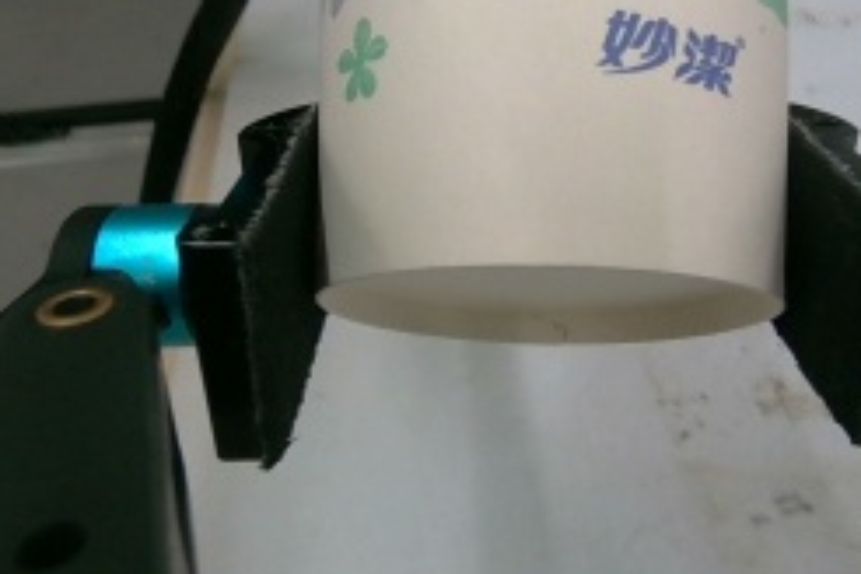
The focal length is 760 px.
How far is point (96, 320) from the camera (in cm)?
6.9
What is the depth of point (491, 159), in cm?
7.6
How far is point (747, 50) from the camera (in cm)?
8.5
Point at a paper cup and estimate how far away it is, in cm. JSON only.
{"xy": [554, 103], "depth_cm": 7.6}
